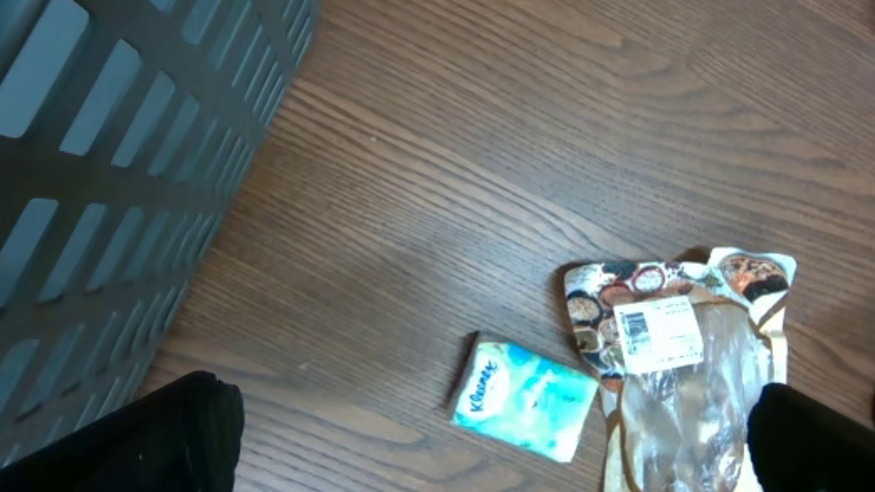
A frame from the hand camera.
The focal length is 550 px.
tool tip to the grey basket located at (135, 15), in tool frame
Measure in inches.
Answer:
3.2 inches left, 2.3 inches up and 2.5 inches forward.
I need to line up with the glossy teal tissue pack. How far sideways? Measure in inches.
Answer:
Roughly 0.8 inches right for the glossy teal tissue pack.
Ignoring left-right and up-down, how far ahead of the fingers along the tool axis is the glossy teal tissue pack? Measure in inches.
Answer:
6.3 inches.
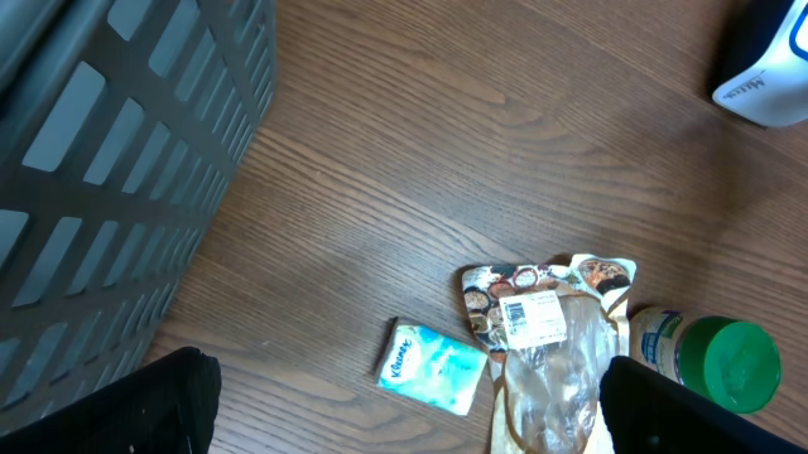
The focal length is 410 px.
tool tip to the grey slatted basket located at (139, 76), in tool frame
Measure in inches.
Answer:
3.2 inches left, 2.3 inches up and 2.4 inches forward.
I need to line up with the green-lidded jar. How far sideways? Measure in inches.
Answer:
Roughly 8.7 inches right for the green-lidded jar.
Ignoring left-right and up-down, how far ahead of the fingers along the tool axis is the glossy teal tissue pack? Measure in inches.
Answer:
6.3 inches.
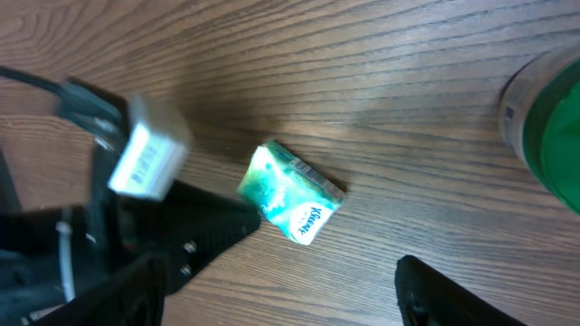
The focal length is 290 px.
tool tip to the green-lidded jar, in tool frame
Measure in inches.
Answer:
3.8 inches right, 1.8 inches up and 1.6 inches forward.
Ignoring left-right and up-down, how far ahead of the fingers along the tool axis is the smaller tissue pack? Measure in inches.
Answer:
4.5 inches.
